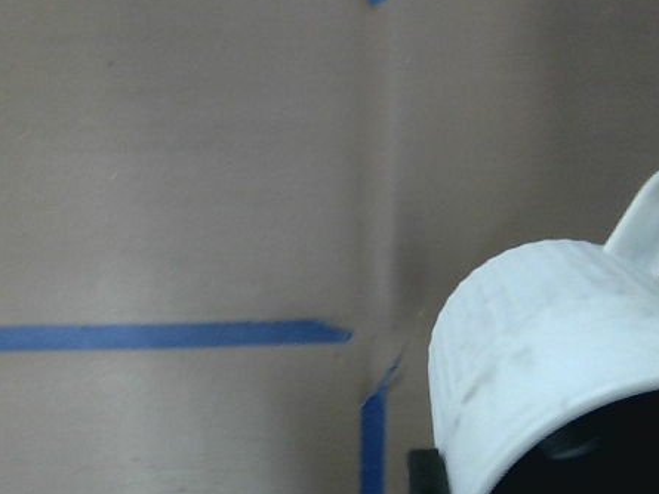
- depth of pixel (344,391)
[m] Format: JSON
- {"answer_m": 0.285}
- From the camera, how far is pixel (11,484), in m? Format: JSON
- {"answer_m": 0.300}
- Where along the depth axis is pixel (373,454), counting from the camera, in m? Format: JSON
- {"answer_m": 0.288}
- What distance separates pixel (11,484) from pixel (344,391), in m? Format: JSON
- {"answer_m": 0.146}
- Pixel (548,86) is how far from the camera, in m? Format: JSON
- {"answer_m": 0.264}
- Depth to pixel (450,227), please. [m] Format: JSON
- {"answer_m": 0.273}
